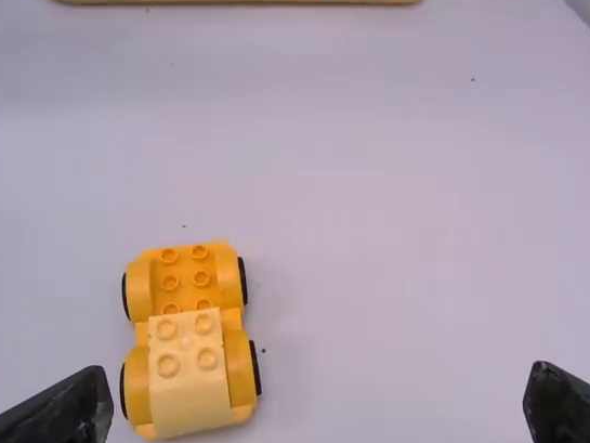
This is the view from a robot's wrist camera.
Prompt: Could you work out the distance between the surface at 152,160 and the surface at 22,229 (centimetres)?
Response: 8.7

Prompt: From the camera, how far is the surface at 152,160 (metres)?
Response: 0.295

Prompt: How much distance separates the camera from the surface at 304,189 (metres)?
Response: 0.291

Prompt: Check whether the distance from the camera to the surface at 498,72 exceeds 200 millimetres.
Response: yes

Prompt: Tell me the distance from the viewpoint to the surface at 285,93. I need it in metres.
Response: 0.345

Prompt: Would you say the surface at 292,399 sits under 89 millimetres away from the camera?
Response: no

